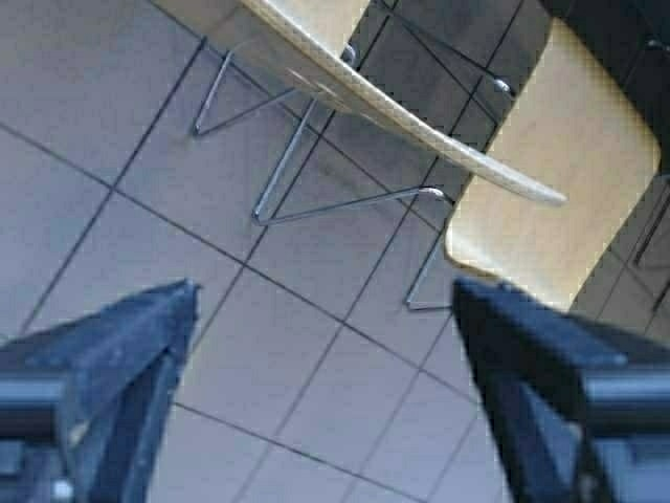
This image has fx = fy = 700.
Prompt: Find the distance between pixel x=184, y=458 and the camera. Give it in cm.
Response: approx. 135.1 centimeters

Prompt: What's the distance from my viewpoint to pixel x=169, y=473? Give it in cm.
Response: approx. 133.8 centimeters

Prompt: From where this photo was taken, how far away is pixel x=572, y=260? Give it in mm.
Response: approx. 1094 millimeters

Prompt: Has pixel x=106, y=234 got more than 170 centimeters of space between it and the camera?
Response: no

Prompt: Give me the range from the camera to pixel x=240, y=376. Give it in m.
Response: approx. 1.373 meters

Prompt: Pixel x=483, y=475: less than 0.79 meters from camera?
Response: no

